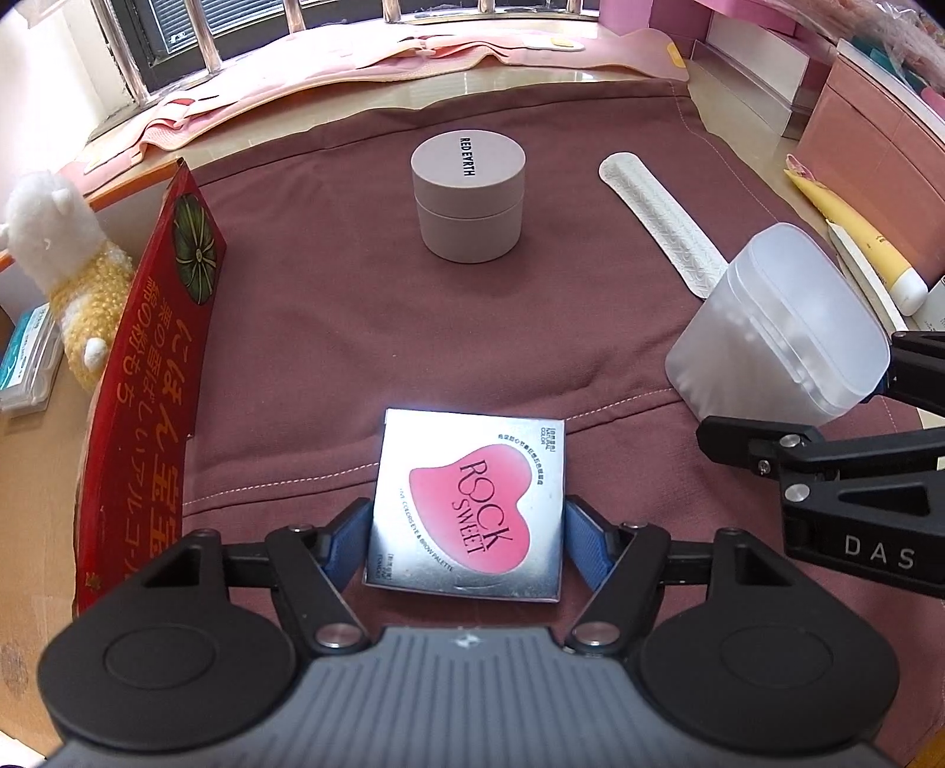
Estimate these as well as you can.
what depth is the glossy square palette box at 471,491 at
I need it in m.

0.149 m

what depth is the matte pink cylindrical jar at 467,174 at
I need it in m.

0.184 m

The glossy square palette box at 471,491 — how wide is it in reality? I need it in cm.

6.4 cm

